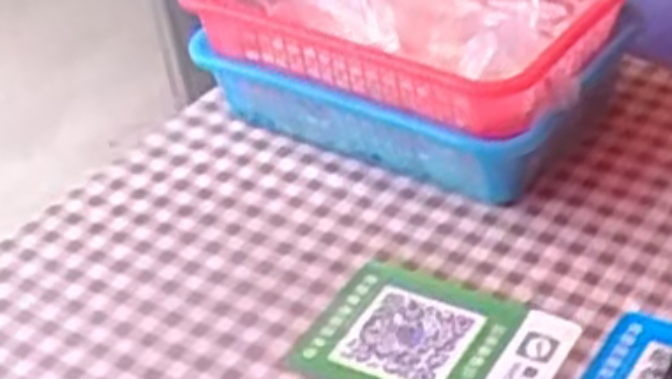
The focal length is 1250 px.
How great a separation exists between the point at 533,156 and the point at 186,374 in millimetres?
263

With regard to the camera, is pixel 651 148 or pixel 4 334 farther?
pixel 651 148

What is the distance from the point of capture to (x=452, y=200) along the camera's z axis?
0.82 m

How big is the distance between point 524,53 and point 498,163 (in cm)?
7.2

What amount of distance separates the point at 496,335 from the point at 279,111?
0.25 metres

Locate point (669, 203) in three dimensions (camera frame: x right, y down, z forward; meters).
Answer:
(0.215, 0.009, 0.793)

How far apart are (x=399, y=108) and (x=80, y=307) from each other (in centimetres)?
23.4

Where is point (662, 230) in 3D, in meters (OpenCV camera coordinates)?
(0.206, 0.026, 0.774)

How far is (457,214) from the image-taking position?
0.81m

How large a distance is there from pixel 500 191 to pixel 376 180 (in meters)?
0.09

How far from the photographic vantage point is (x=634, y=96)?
891 mm

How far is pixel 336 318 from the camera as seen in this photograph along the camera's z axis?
2.438 ft

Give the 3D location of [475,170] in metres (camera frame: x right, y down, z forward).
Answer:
(0.090, -0.012, 0.800)

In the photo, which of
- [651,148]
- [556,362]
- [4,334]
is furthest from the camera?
[651,148]

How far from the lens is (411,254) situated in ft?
2.56

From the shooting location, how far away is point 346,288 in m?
0.76

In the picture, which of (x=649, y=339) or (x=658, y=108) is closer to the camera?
(x=649, y=339)

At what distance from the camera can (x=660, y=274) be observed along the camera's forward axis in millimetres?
739

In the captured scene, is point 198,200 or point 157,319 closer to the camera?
point 157,319

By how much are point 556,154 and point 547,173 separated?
0.059 feet

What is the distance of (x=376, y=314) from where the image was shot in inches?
29.18

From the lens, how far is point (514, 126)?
2.477 feet

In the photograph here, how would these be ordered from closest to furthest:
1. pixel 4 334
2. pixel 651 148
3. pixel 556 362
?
pixel 556 362, pixel 4 334, pixel 651 148
